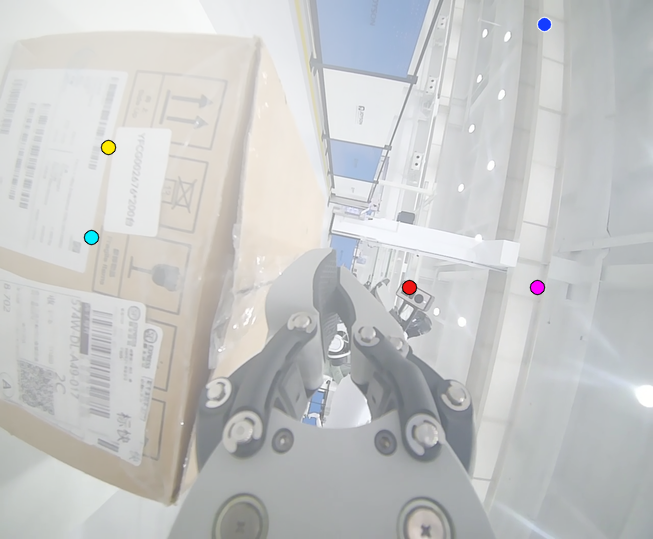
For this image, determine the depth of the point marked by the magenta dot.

3.83 metres

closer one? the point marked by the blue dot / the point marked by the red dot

the point marked by the red dot

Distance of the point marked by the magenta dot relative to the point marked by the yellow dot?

5.06 metres

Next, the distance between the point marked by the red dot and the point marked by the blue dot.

6.57 metres

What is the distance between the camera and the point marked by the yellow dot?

0.10 metres

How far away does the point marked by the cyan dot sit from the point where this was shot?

0.11 metres

